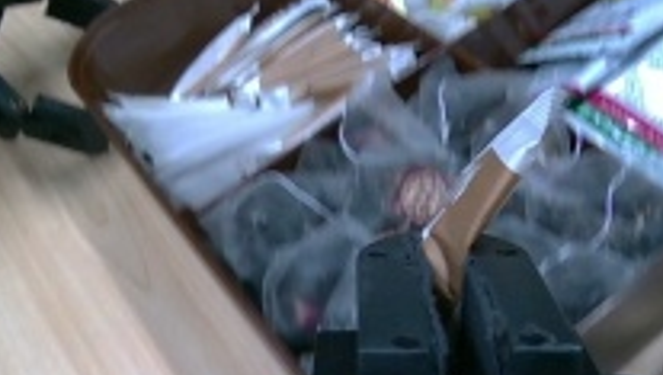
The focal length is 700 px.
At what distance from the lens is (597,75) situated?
0.843 feet

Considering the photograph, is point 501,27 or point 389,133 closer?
point 389,133

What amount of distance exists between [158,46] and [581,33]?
195 mm

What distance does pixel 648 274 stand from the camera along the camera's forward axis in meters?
0.19

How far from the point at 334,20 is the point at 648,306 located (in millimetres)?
194

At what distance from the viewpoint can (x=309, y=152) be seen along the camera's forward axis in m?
0.26

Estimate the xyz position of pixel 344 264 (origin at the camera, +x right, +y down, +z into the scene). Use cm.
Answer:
(0.4, 2.5, 22.0)

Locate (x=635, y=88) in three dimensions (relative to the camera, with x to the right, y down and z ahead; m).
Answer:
(0.111, -0.036, 0.249)

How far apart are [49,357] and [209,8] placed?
0.588 ft

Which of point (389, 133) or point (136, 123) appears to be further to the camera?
point (136, 123)

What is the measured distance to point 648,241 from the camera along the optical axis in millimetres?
207

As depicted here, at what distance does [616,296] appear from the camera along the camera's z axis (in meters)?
0.18

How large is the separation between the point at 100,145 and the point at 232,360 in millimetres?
146

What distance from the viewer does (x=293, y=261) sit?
226 mm

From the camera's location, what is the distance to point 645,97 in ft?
0.81

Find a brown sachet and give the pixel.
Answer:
(478, 197)

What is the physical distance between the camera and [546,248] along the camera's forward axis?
0.682 feet

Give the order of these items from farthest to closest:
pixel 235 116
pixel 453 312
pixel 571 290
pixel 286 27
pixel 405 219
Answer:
1. pixel 286 27
2. pixel 235 116
3. pixel 405 219
4. pixel 571 290
5. pixel 453 312
